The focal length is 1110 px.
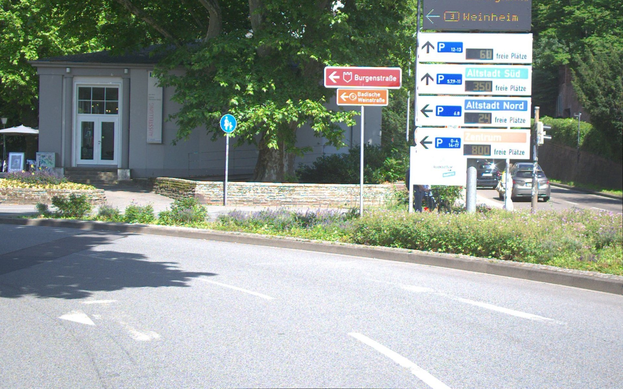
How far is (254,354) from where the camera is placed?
9.28m

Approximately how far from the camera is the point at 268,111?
129 ft

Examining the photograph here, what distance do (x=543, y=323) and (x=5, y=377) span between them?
18.1 feet

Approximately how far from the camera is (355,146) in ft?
159

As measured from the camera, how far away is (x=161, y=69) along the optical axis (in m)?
47.9

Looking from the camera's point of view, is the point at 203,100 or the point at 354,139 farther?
the point at 354,139

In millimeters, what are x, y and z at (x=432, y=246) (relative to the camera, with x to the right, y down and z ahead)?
(2090, 946, 18935)

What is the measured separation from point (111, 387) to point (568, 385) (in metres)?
3.29

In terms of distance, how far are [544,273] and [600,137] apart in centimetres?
5139

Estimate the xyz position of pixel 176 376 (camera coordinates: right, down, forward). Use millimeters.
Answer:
(-1006, 1393, 8383)

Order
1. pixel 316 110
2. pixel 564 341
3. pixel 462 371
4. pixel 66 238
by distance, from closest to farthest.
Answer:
pixel 462 371, pixel 564 341, pixel 66 238, pixel 316 110

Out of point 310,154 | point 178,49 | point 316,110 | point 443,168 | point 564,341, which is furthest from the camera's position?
point 178,49

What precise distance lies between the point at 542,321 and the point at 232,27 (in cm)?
3387

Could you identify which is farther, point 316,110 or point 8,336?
point 316,110

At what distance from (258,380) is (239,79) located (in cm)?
3256

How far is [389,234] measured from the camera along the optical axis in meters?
19.9

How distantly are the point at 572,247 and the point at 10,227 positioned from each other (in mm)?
14286

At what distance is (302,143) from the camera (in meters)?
42.0

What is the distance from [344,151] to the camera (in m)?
48.5

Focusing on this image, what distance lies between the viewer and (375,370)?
847 centimetres

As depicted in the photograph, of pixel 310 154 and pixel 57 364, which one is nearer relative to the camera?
pixel 57 364

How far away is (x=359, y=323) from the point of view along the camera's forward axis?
438 inches

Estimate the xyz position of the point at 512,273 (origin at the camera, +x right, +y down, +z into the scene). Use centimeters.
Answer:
(296, 120, 1618)
